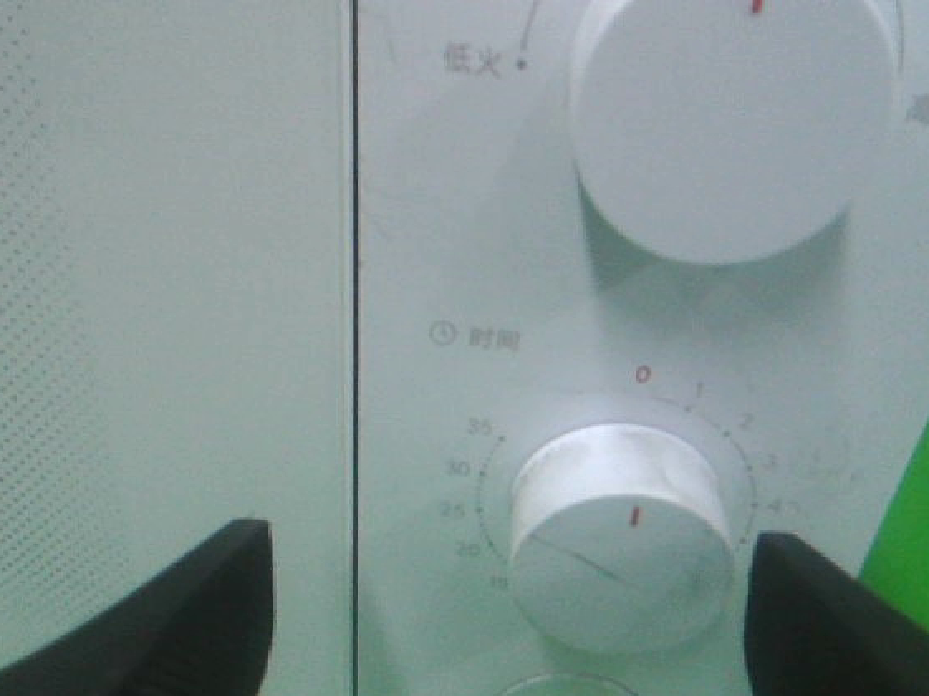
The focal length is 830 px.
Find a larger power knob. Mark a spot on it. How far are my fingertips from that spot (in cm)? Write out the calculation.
Where the fingertips would meet: pixel (521, 582), depth ≈ 12.0 cm
Larger power knob: pixel (727, 116), depth ≈ 9.6 cm
Forward = object depth − fingertip depth = 9.6 − 12.0 = -2.4 cm
Right of the fingertips ≈ 2.4 cm
Down from the fingertips ≈ -6.0 cm
Total distance = √(forward² + right² + down²) = √((-2.4)² + 2.4² + (-6.0)²) = 6.9 cm
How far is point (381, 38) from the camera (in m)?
0.11
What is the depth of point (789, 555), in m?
0.12
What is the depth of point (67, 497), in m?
0.15
